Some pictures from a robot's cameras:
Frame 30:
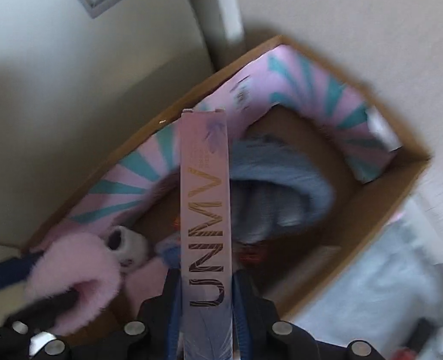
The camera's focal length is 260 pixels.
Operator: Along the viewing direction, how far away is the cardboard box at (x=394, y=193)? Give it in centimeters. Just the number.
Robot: 16.5
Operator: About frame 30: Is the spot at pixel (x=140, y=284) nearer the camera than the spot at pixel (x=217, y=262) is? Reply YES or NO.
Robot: NO
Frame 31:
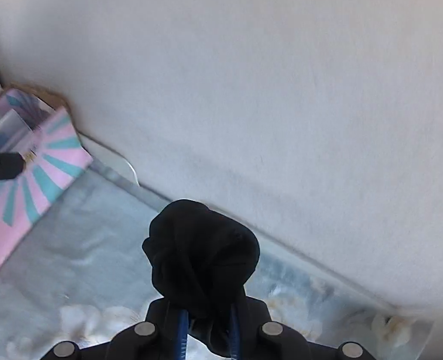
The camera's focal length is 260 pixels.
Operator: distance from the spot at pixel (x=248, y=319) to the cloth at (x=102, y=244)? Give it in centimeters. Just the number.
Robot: 24.6
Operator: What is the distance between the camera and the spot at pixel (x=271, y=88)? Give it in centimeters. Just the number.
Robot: 17.9
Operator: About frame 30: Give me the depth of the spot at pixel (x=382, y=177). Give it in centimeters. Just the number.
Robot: 21.5
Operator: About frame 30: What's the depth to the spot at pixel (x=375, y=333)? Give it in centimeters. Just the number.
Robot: 20.4
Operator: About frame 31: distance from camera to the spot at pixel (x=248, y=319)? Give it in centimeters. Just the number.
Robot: 8.0
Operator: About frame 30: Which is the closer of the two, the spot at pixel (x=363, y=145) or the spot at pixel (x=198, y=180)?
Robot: spot at pixel (x=198, y=180)
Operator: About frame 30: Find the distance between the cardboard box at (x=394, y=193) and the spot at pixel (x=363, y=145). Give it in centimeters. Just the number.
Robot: 6.4
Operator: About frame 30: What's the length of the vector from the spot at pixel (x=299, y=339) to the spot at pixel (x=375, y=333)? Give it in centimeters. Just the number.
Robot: 22.2
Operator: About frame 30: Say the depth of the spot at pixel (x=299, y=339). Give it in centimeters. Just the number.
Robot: 6.6
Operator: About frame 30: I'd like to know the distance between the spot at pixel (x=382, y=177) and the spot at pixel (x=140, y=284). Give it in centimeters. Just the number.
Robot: 25.7
